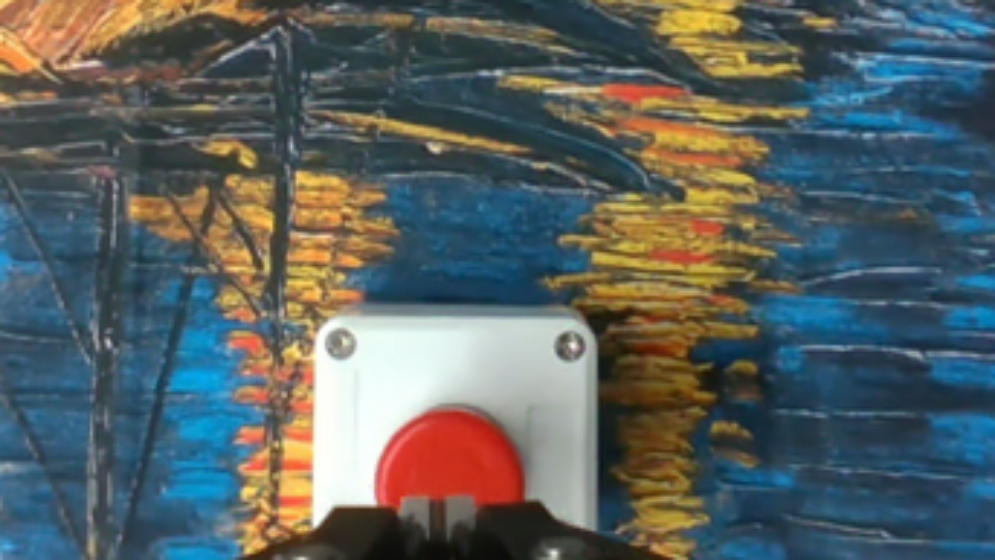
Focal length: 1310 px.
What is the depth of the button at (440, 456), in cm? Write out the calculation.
Physical size ≈ 2.9 cm
Edge pixels: (380, 458), (516, 454)
Size in pixels = sqrt((516 - 380)^2 + (458 - 454)^2) = 136 px
Distance = focal length * physical size / size in pixels = 1310 * 2.9 / 136 = 27.9 cm
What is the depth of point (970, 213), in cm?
36.4
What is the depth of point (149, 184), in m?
0.370
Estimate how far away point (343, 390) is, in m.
0.305
